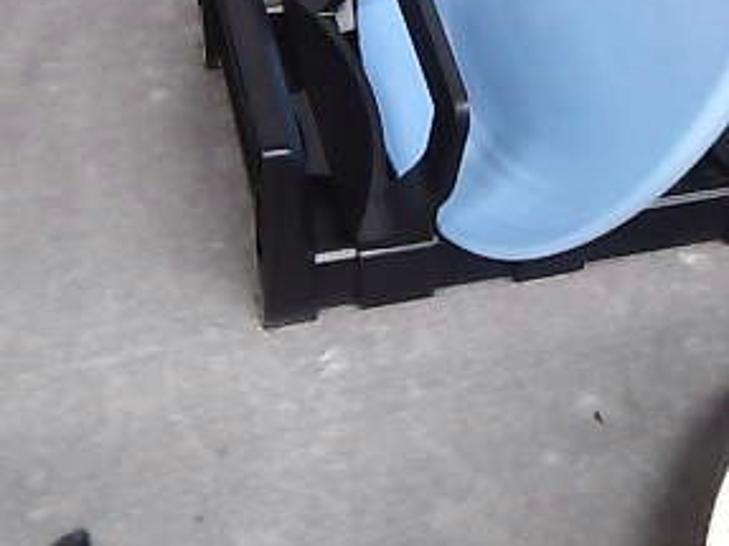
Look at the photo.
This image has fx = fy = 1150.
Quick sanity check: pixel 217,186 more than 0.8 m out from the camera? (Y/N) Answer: N
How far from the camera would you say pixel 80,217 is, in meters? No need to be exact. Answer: Close to 0.37 m.
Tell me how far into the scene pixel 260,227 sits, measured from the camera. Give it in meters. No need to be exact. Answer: Depth: 0.31 m.
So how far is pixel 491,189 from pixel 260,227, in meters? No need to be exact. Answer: That's roughly 0.07 m.
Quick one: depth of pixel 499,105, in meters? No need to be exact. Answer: The depth is 0.36 m.
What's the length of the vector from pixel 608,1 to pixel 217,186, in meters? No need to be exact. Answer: Close to 0.14 m.
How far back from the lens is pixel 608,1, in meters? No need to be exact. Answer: I'd estimate 0.31 m.
